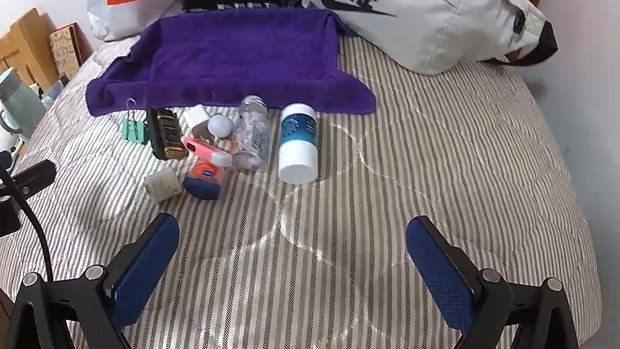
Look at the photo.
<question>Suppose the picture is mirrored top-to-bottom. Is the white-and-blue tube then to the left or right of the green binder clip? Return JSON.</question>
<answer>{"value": "right"}</answer>
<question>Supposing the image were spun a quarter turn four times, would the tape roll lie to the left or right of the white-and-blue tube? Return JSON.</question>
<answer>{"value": "left"}</answer>
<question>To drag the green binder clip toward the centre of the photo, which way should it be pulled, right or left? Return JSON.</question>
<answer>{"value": "right"}</answer>
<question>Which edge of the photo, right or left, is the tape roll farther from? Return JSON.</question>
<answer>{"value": "right"}</answer>
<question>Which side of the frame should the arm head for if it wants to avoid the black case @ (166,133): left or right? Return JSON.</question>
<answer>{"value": "right"}</answer>
